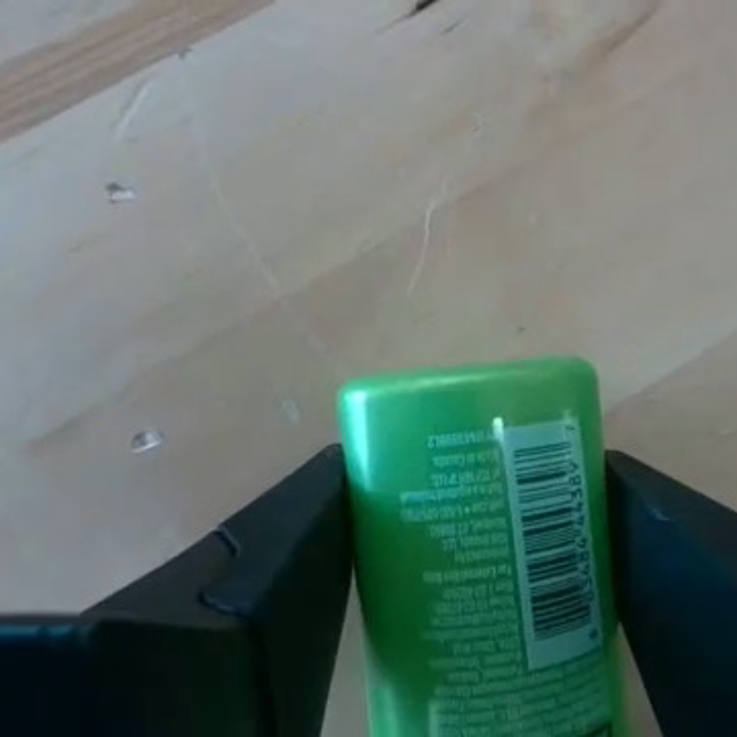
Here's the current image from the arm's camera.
Operator: What's the overall length of the printed barcode label at pixel 541,447 (inches)? Leave out the unit.
Robot: 1.1
Operator: depth from camera for the printed barcode label at pixel 541,447
(Unit: inches) Leave out the unit.
Robot: 3.1
